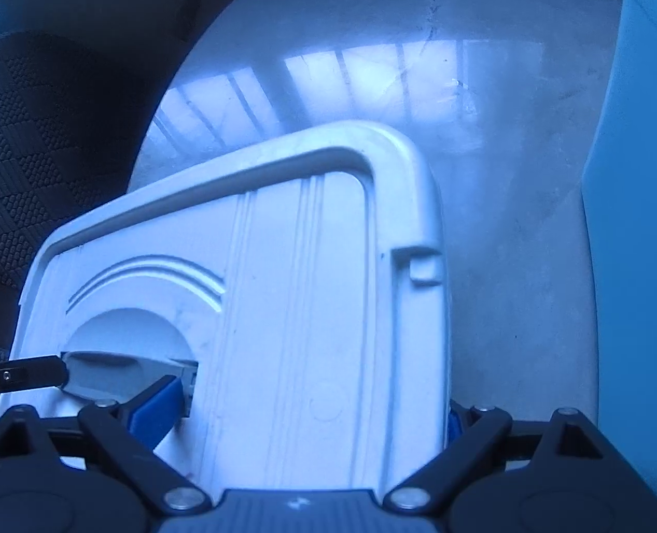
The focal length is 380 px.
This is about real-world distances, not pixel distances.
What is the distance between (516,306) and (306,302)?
11.1cm

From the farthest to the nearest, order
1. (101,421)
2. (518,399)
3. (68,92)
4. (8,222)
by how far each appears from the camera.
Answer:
(68,92)
(8,222)
(518,399)
(101,421)

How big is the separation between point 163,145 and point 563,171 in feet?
0.891

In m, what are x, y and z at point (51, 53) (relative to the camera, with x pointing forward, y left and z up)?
(0.431, 0.434, 0.360)

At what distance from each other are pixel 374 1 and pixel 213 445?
0.352 meters

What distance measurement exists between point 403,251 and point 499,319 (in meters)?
0.092

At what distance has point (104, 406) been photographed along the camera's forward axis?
80 millimetres

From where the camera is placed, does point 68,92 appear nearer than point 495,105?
No

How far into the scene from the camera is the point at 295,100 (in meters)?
0.249

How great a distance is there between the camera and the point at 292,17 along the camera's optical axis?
0.973ft

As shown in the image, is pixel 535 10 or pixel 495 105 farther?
pixel 535 10

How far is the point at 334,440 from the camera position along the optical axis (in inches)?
3.91

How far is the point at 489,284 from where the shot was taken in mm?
181

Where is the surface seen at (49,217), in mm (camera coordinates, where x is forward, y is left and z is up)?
(450, 400, 79)

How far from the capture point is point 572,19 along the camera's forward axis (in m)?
0.241

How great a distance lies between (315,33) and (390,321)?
27.2cm

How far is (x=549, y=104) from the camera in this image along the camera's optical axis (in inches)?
8.32

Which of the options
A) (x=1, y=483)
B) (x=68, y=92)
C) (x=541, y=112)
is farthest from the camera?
(x=68, y=92)

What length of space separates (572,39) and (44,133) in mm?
659

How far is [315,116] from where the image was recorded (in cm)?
24.0

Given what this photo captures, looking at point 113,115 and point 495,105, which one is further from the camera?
point 113,115

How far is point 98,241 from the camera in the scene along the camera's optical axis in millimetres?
204

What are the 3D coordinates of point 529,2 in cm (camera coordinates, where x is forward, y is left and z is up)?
(25.6, -18.9, 24.4)
